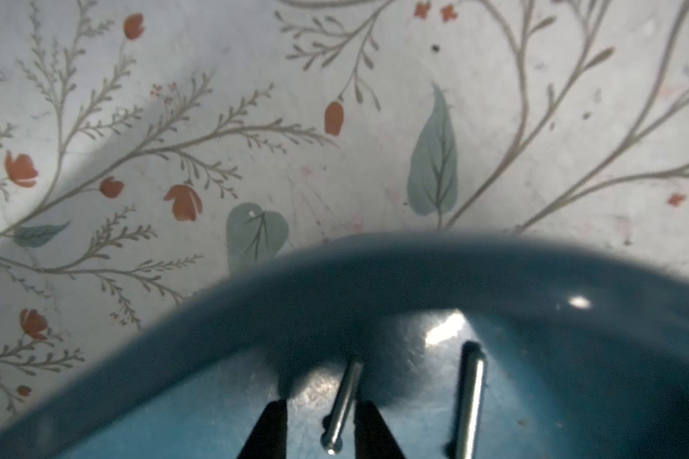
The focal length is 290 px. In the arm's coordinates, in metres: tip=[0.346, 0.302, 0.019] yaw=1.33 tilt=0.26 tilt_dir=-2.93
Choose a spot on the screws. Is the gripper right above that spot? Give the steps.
Screws: pixel (343, 402)
Going straight down, the gripper lands at: (327, 398)
Offset right in the picture: about 0.006 m
Offset up in the picture: about 0.001 m
Picture right, in the arm's axes = (cos(yaw), sin(yaw)) = (cos(1.33), sin(1.33)) = (0.238, 0.971)
Picture up, in the arm's axes = (-sin(yaw), cos(yaw)) = (-0.971, 0.238)
Move = offset right * picture right + offset up * picture up = 0.006 * (0.238, 0.971) + 0.001 * (-0.971, 0.238) = (0.000, 0.006) m
New position = tip + move = (0.346, 0.302) + (0.000, 0.006) = (0.346, 0.308) m
Distance to move = sqrt(0.000^2 + 0.006^2) = 0.006 m
Lined up (within 0.02 m)? 0.006 < 0.02, so yes
